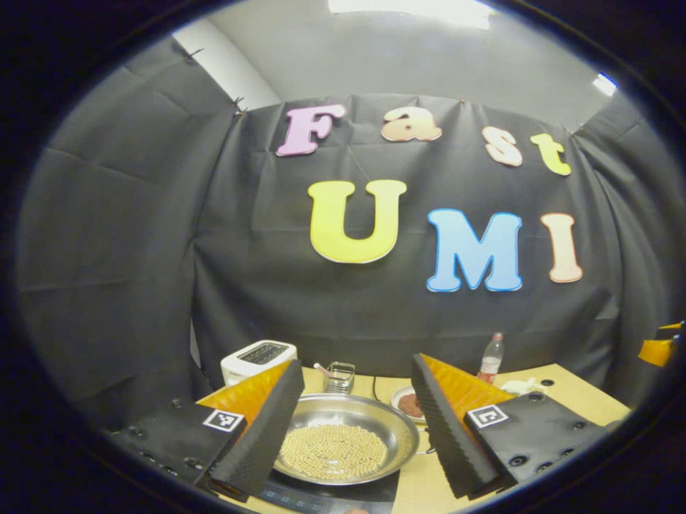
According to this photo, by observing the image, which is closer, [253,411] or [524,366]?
[253,411]

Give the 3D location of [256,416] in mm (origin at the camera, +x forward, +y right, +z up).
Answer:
(66, -36, -73)

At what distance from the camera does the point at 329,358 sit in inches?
29.52

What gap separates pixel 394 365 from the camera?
2.324 feet

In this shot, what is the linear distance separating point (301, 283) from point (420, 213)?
1.620ft

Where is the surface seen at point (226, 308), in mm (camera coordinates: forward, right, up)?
(815, -473, -231)

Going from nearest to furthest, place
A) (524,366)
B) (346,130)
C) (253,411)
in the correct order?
(253,411) < (524,366) < (346,130)

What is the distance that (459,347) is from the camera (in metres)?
0.666

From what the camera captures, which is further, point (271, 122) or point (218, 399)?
point (271, 122)

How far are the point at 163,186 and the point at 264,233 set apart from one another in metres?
0.499

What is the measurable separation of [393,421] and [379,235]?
24.16 inches

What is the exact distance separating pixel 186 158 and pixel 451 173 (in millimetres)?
1118

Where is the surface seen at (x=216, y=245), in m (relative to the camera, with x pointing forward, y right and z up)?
(0.836, -0.522, 0.053)

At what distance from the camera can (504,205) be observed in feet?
2.252

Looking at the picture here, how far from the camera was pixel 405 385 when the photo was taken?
624 millimetres

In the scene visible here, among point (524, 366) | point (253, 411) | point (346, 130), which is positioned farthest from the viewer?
point (346, 130)

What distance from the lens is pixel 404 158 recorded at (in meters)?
0.794

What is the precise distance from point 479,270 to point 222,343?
1049 millimetres

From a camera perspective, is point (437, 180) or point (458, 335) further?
point (437, 180)

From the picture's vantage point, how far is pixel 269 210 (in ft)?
2.719

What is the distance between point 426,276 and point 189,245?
3.088 ft

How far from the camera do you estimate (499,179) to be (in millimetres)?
706

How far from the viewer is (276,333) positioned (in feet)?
2.566
